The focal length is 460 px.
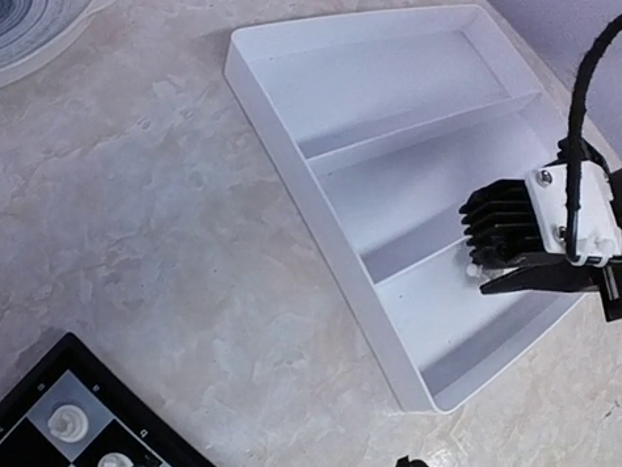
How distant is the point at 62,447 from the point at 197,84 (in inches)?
9.39

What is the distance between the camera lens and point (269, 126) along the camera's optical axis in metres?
0.279

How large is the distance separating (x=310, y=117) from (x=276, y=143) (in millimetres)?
51

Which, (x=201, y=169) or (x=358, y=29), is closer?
(x=201, y=169)

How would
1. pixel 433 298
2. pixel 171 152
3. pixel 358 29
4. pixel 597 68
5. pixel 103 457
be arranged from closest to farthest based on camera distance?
pixel 103 457 → pixel 171 152 → pixel 433 298 → pixel 358 29 → pixel 597 68

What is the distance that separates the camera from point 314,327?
261 millimetres

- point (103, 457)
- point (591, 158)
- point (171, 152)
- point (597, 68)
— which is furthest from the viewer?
point (597, 68)

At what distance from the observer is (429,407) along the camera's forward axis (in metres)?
0.231

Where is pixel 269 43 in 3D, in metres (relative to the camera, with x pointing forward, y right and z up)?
(0.312, -0.028, 0.135)

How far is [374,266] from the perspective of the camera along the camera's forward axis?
0.287 m

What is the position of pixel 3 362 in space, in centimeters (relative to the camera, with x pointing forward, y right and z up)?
(19.7, -15.9, -6.6)

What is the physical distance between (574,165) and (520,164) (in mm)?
222

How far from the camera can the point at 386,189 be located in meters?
0.314

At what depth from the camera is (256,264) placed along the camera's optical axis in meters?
0.264

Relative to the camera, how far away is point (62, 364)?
0.637 feet

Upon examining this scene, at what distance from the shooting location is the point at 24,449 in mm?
173

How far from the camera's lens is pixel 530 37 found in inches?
20.67

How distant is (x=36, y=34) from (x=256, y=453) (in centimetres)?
30.6

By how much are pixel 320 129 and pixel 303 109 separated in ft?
0.062

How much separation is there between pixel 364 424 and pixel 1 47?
1.114 feet

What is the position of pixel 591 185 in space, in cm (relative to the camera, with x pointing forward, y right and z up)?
(18.8, 13.0, 2.3)

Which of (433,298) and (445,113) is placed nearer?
(433,298)

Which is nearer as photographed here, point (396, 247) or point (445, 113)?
point (396, 247)
